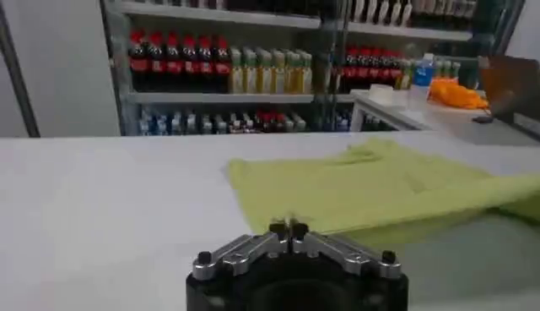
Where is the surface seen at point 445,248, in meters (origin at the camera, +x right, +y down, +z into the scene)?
(0.231, 0.119, 0.366)

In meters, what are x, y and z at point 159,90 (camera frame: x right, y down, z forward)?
(-0.508, -0.316, 1.270)

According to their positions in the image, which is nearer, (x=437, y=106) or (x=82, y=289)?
(x=82, y=289)

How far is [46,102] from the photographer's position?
5.436 feet

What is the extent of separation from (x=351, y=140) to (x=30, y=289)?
2.112 ft

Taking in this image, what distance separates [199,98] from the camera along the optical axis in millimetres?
1299

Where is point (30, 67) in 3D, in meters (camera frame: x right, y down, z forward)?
(-1.359, -0.520, 1.566)

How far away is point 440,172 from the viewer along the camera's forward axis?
56.3 centimetres

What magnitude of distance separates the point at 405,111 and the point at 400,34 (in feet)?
2.227

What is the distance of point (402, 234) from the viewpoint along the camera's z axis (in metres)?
0.380

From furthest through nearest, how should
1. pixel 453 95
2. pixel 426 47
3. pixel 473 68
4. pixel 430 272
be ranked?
pixel 426 47, pixel 473 68, pixel 453 95, pixel 430 272

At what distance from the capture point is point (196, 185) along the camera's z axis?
46.6cm

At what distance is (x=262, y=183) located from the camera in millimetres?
484

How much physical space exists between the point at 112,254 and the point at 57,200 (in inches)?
6.31

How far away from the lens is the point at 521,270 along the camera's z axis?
34.2 cm

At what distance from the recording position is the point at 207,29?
4.853ft

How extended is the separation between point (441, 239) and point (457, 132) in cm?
61.3

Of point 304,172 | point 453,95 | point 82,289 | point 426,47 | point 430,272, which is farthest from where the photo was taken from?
point 426,47

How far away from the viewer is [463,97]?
1.152 meters

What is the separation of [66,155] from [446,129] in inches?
39.86

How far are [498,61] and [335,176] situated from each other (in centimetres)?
80.9

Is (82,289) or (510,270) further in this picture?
(510,270)
